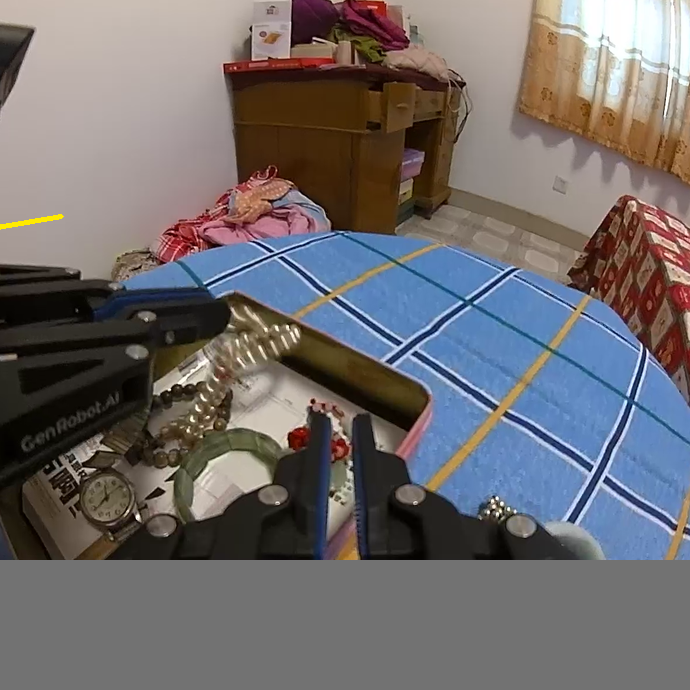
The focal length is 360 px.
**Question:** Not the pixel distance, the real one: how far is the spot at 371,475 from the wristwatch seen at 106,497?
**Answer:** 155 mm

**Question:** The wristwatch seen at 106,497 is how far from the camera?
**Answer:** 131 mm

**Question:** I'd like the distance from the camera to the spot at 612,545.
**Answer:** 114 mm

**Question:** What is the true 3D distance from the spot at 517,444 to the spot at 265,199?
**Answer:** 1100 mm

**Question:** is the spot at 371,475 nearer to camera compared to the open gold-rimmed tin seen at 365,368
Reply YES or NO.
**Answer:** YES

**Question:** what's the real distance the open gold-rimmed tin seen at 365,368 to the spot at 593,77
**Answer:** 2046 mm

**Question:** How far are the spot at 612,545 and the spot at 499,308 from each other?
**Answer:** 204 mm

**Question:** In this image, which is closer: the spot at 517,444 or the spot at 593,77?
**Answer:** the spot at 517,444

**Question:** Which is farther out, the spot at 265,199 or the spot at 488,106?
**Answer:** the spot at 488,106

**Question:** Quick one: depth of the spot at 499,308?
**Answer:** 281 mm

